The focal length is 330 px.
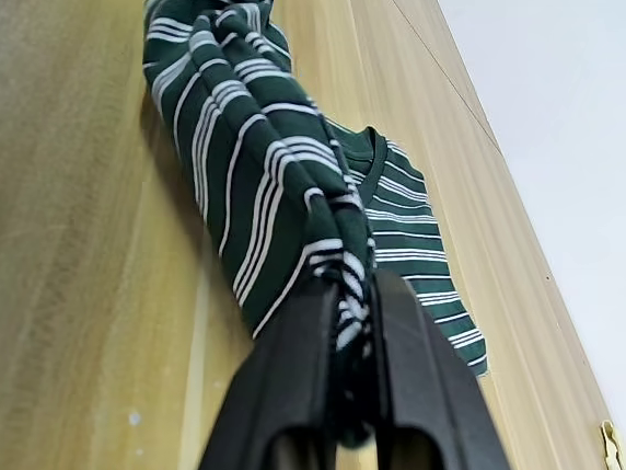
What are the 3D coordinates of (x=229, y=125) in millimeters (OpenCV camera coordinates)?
(-31, -40, 126)

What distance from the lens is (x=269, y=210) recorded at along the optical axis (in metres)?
0.112

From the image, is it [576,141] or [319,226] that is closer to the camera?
[319,226]

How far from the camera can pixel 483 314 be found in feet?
1.197

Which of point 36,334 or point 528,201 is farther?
point 528,201

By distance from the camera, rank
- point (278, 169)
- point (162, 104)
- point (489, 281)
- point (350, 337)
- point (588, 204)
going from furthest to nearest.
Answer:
point (588, 204) → point (489, 281) → point (162, 104) → point (278, 169) → point (350, 337)

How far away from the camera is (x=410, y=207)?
0.300 m

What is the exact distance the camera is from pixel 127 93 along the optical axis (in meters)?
0.176

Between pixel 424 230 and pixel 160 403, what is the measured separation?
0.795ft

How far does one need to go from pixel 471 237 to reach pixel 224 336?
377 mm

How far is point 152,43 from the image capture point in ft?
0.512

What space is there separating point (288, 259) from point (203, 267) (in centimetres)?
7.2

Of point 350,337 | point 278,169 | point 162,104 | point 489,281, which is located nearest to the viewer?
point 350,337

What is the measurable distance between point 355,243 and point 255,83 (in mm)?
82

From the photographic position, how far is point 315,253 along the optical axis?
0.295 ft

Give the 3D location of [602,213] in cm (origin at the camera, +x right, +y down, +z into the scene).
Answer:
(54.1, -4.1, 60.6)

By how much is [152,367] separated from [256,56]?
0.434ft

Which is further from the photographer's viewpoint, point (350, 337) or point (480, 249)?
point (480, 249)

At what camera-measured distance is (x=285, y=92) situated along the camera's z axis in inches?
5.05

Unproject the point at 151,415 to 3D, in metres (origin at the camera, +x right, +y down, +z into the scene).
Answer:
(-0.061, 0.068, 0.125)

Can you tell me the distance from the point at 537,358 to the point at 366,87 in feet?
1.362

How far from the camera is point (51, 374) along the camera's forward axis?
11.3 centimetres

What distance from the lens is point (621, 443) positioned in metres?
0.514
